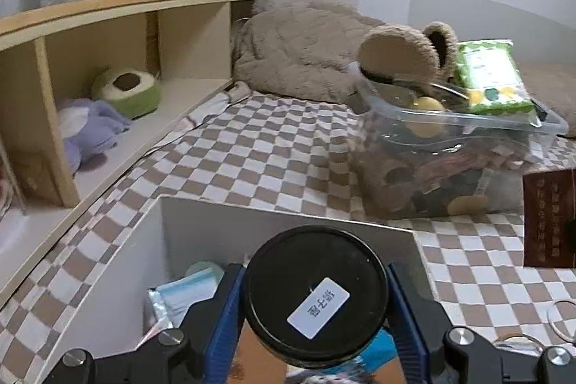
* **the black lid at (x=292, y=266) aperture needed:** 4.6 cm
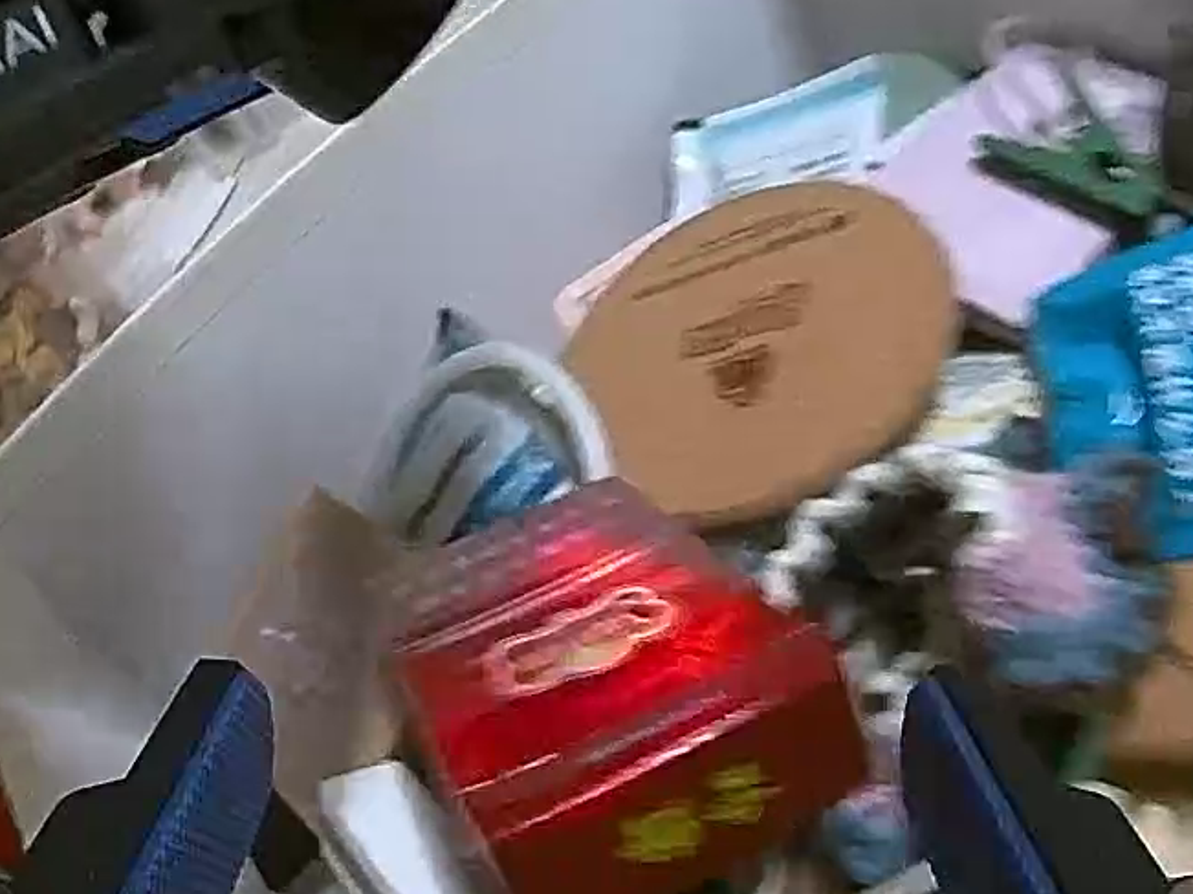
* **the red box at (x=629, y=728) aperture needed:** 5.5 cm
